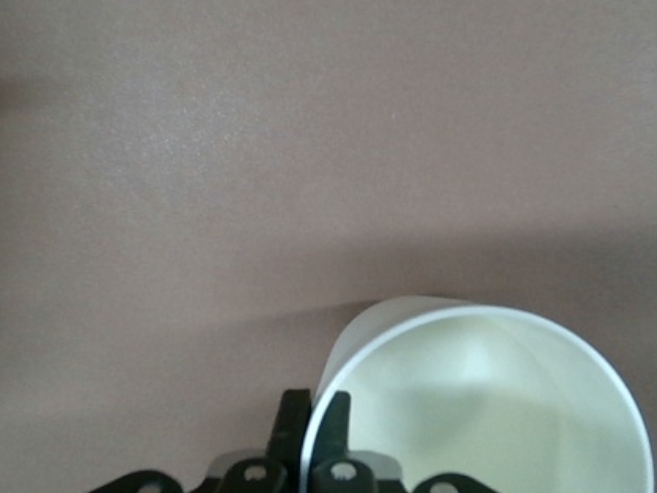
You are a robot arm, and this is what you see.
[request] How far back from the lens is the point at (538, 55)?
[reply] Approximately 8.1 inches.
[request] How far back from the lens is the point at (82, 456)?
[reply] Approximately 8.9 inches.
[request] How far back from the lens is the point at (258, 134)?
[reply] Approximately 8.4 inches.
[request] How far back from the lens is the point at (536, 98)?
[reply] Approximately 8.2 inches.
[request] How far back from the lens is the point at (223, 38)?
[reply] Approximately 8.3 inches.
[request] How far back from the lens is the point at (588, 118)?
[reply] Approximately 8.2 inches.
